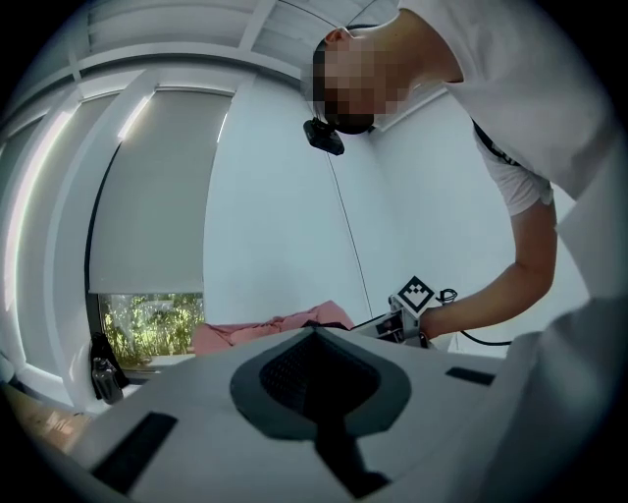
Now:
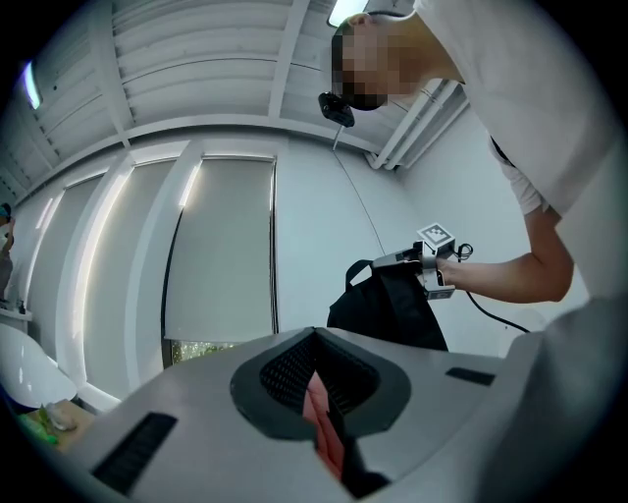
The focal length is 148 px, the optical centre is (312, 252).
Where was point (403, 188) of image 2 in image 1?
[375, 150]
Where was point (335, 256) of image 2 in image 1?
[284, 195]
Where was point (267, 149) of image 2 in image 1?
[228, 82]
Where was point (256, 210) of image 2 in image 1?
[202, 143]
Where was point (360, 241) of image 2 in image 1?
[318, 185]
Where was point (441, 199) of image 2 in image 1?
[411, 166]
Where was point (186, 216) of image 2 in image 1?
[125, 151]
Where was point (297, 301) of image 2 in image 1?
[230, 240]
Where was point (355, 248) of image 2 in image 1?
[311, 190]
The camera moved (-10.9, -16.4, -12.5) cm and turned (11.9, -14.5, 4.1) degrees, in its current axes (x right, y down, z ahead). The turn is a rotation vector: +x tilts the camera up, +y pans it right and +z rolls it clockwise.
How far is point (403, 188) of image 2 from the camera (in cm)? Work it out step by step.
Same point in image 1: (375, 150)
Lens distortion: too large to triangulate
Depth by eye ≈ 168.0 cm
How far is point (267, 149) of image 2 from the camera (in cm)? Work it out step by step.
Same point in image 1: (228, 82)
Lens distortion: too large to triangulate
Depth by eye ≈ 131.9 cm
